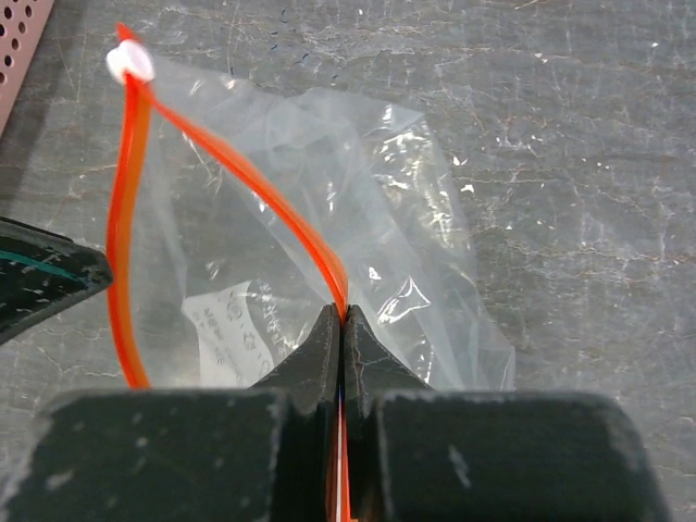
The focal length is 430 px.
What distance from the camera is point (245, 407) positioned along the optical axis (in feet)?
0.110

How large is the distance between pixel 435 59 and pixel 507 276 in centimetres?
19.7

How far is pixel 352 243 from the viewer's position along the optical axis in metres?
0.334

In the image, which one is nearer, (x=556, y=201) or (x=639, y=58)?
(x=556, y=201)

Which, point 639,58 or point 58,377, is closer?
point 58,377

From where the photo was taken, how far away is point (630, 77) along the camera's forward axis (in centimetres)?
37.5

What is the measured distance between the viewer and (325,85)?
35.8 centimetres

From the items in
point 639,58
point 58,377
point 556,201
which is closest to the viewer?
point 58,377

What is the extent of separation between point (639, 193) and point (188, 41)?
0.405m

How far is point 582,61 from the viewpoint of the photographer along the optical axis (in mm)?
375

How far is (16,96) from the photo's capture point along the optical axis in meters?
0.342

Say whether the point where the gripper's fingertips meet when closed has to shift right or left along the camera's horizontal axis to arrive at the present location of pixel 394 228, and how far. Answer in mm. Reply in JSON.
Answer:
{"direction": "right", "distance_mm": 39}

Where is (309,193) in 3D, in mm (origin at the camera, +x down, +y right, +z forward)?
(-56, -31, 341)

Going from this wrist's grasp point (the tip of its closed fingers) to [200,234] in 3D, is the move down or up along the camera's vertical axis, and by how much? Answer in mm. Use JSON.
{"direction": "up", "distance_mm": 39}

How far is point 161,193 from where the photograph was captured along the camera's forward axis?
33.6 cm

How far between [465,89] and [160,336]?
12.64 inches

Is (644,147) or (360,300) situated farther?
(644,147)

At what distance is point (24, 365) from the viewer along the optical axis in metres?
0.310

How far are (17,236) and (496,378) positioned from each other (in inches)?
12.10

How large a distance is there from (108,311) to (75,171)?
117 millimetres

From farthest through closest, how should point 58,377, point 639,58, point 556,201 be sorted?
1. point 639,58
2. point 556,201
3. point 58,377

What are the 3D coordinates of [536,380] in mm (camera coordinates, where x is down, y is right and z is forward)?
(91, 147, 328)

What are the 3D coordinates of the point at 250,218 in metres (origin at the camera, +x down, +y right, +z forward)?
(-0.035, -0.077, 0.336)

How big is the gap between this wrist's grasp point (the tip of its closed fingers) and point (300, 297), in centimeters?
18.0

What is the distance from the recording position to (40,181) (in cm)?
33.3

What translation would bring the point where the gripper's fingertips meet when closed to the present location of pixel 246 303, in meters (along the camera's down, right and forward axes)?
(0.015, -0.076, 0.175)

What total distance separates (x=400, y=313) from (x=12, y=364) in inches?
11.43
